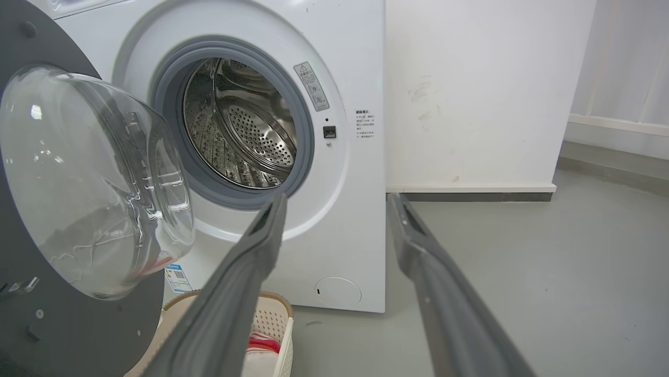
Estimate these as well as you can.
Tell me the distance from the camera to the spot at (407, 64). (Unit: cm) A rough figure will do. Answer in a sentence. It's about 90 cm away.
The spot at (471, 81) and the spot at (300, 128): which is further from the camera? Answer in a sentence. I'd go with the spot at (471, 81).
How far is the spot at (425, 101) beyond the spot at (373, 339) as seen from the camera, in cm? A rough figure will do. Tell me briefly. 34 cm more distance.
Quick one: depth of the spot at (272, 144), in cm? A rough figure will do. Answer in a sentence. It's 91 cm away.
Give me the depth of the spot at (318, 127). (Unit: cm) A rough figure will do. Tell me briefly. 47 cm.
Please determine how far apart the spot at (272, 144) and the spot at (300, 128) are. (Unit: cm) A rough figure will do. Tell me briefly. 47 cm
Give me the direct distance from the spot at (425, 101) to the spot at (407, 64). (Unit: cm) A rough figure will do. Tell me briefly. Roughly 15 cm in a straight line.
